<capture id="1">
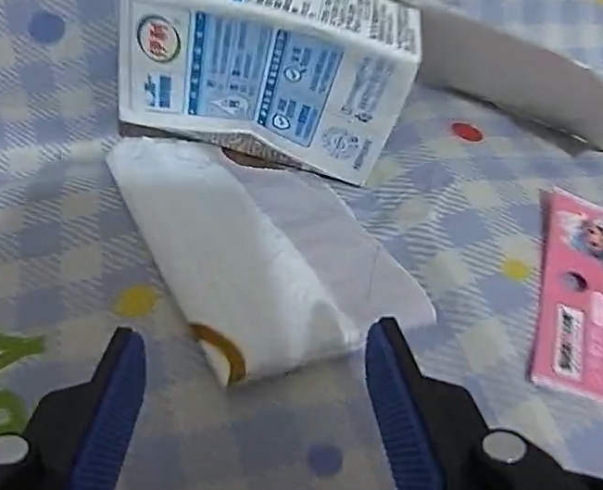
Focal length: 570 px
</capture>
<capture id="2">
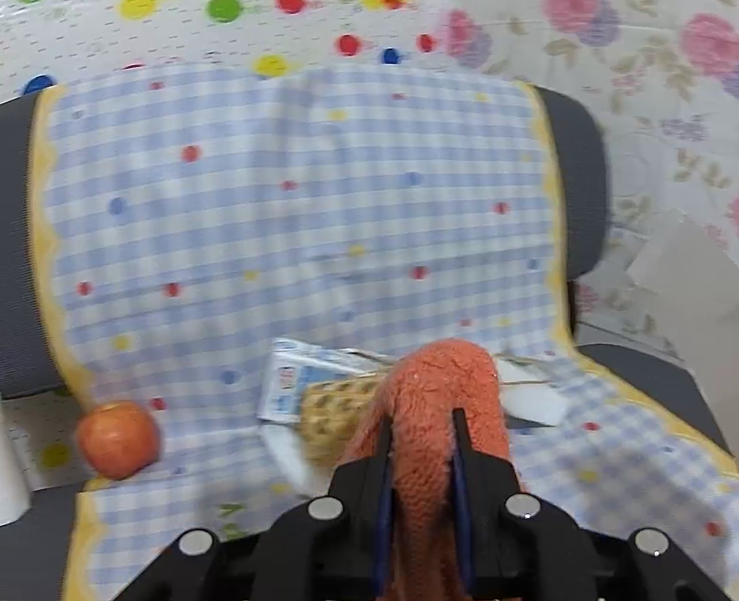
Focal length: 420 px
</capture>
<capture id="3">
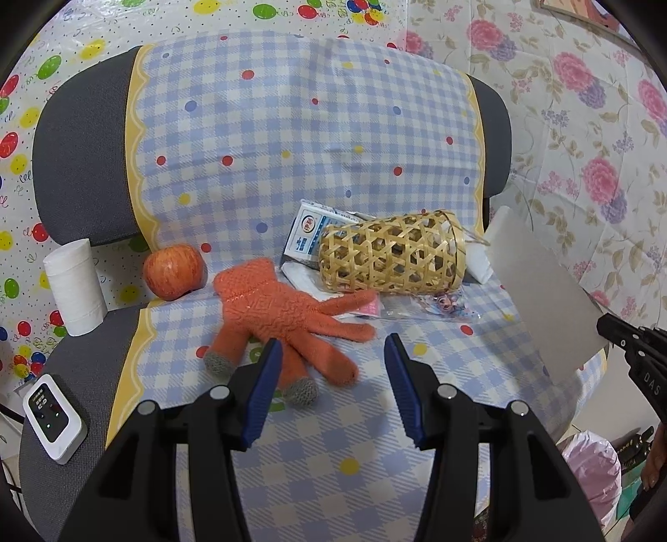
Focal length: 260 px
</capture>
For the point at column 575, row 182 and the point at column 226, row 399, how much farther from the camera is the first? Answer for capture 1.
8.4 centimeters.

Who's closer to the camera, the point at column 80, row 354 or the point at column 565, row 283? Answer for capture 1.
The point at column 80, row 354.

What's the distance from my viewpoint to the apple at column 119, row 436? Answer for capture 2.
30.2 centimeters.

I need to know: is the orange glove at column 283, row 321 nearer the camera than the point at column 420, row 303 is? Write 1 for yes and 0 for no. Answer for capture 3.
1

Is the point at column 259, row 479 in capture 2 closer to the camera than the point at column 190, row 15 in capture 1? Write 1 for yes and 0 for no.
0

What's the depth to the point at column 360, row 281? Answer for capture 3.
23.6 centimeters.

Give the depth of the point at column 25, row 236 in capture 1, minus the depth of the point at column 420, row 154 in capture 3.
-16.7 centimeters.

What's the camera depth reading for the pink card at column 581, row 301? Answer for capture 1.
17.7 centimeters.

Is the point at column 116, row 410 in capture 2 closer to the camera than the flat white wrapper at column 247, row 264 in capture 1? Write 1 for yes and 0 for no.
0

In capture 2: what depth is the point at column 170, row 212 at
32.0 centimeters.

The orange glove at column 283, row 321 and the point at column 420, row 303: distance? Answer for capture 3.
14.3 centimeters.

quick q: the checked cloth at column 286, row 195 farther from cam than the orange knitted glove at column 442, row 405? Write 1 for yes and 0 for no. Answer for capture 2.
1

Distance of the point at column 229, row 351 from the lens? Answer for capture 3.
19.6 centimeters.

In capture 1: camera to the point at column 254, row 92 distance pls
20.3 centimeters.

